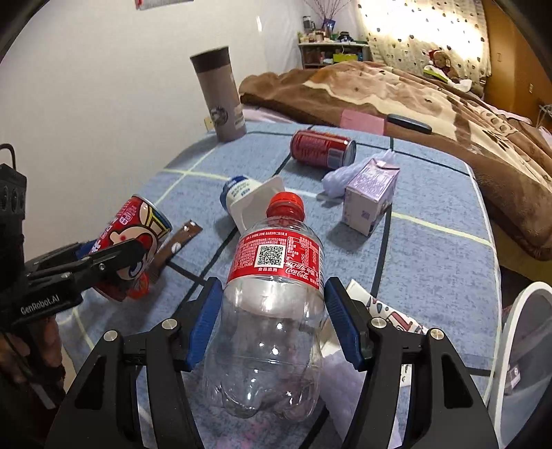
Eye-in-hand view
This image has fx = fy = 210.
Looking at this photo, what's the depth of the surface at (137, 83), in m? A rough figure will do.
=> 0.72 m
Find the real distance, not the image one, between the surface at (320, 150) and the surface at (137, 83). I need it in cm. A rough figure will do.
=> 108 cm
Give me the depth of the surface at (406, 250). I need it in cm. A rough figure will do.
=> 18 cm
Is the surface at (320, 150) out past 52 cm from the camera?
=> No
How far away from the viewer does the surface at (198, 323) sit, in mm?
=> 74 mm
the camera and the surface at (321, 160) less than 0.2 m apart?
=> No
